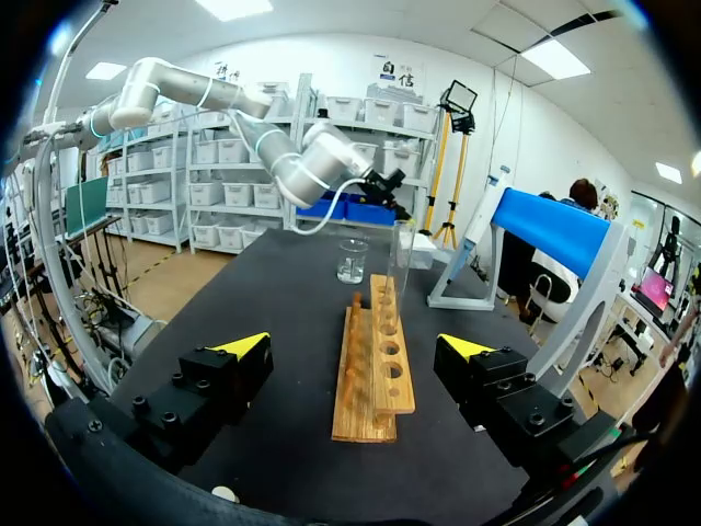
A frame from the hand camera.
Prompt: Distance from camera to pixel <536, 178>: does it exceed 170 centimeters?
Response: yep

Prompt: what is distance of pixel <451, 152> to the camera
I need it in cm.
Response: roughly 215 centimeters

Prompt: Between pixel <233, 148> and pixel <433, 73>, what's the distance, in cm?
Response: roughly 220 centimeters

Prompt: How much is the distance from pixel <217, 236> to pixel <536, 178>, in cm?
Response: roughly 385 centimeters

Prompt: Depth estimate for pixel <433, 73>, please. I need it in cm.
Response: roughly 183 centimeters

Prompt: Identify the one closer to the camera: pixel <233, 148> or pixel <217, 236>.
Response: pixel <233, 148>

